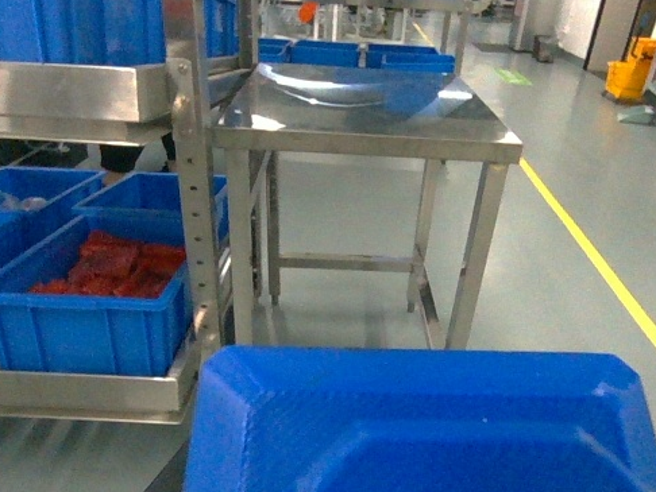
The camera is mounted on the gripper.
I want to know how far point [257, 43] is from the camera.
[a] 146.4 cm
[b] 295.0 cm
a
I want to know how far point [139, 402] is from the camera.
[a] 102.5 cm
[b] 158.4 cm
a
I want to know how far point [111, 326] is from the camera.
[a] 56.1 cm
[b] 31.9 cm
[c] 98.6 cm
c
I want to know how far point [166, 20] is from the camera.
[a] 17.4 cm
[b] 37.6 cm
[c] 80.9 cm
c
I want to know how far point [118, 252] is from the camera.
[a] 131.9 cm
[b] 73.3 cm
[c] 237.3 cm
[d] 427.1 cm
a
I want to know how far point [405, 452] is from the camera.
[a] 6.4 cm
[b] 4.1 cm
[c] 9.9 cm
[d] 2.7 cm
a
